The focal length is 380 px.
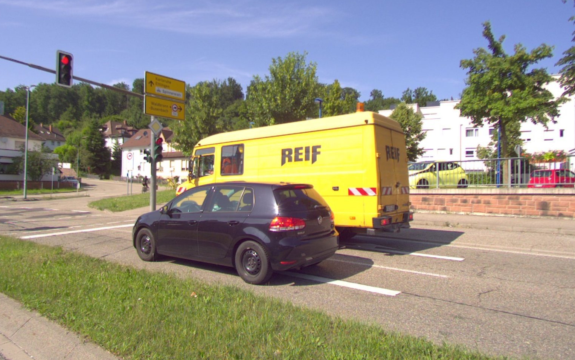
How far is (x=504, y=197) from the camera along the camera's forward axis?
13504mm

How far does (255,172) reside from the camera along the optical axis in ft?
28.9

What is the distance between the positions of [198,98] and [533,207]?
78.6 feet

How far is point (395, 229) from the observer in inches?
310

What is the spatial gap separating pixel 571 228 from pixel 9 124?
63.9 meters

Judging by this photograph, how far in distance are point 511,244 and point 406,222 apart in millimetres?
2246

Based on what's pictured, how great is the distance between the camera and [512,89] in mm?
14001

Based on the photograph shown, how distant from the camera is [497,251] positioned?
26.4 feet

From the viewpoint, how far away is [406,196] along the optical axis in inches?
332

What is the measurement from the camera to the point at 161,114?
17.3m

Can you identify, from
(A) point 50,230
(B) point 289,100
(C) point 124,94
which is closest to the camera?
(A) point 50,230

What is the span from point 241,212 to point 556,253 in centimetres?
633

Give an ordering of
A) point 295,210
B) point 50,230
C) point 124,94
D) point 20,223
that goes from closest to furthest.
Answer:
point 295,210, point 50,230, point 20,223, point 124,94

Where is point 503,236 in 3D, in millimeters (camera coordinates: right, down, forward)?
(5248, 1349, 9710)

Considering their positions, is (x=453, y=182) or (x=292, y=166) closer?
(x=292, y=166)

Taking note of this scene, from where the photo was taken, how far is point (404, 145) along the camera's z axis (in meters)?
8.69

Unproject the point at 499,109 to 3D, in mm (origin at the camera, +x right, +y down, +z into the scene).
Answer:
(7543, -2444, 14150)

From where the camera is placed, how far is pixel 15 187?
4631 centimetres

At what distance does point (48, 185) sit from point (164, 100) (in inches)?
1517

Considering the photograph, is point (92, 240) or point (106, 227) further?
point (106, 227)

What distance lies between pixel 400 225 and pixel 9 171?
5093 centimetres

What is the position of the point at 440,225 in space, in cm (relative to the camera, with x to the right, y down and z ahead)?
(462, 135, 1193)

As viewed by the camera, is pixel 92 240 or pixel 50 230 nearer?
pixel 92 240
